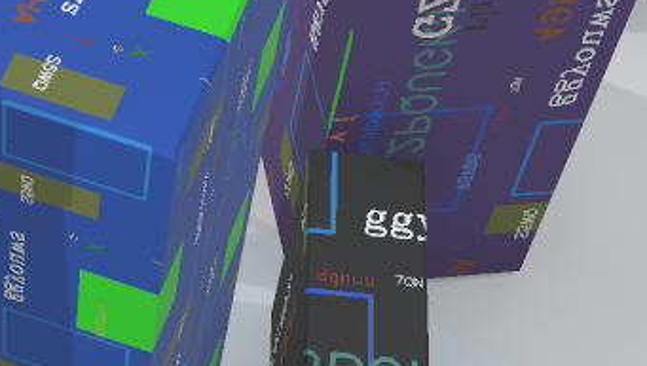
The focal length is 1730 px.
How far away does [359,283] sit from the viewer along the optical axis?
1.263 ft

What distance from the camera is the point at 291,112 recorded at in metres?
0.452

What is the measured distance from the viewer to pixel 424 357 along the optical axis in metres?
0.376

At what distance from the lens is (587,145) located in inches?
20.36

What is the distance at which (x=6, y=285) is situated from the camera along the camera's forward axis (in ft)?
0.863
